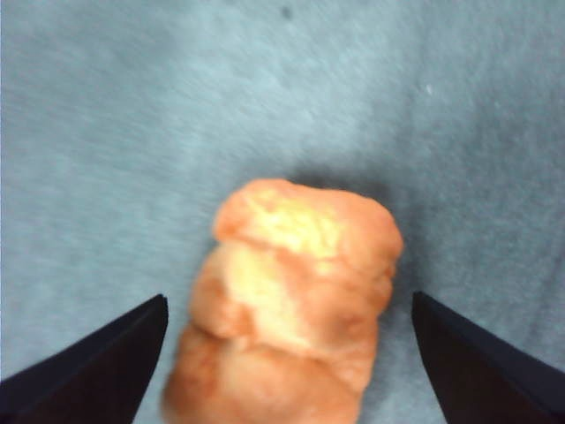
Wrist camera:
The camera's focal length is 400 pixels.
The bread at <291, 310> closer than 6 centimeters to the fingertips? Yes
